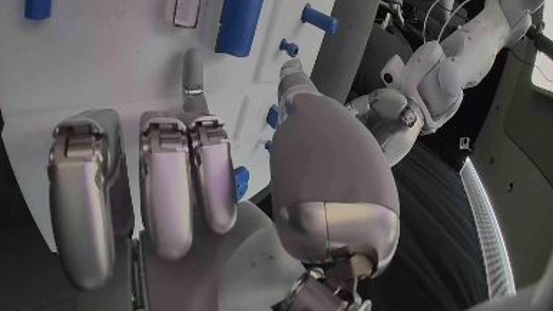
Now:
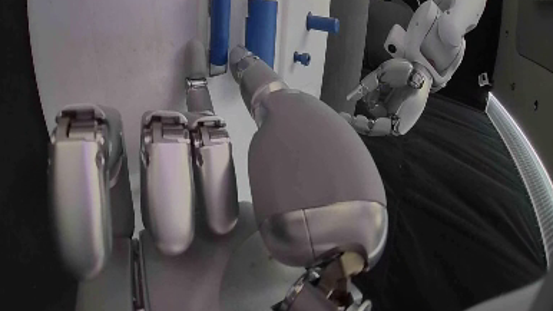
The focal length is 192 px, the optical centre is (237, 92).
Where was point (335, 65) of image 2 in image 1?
[325, 72]
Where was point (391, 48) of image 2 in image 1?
[387, 77]
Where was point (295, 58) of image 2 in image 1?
[282, 45]
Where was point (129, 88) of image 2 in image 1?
[82, 11]
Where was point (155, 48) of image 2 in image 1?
out of view
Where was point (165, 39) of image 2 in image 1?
out of view
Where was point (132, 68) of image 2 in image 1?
out of view
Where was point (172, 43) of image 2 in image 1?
out of view
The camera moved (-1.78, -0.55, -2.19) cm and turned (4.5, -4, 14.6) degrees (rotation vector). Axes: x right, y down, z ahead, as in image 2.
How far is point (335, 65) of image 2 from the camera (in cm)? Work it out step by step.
Match in image 1: (325, 72)
Lens distortion: too large to triangulate
Estimated depth: about 40.5 cm
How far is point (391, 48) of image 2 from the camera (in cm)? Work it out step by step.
Match in image 1: (387, 77)
Lens distortion: too large to triangulate
Estimated depth: about 33.8 cm
